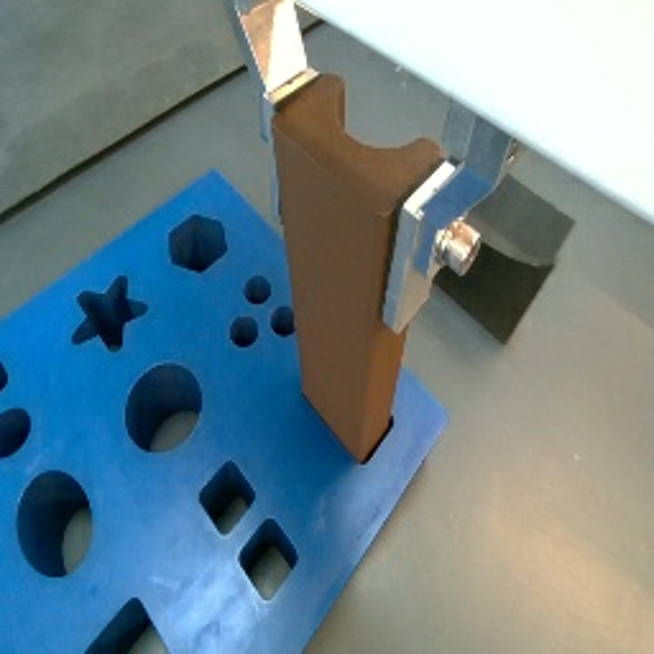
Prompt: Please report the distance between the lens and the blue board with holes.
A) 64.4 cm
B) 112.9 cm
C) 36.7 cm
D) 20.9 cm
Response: D)

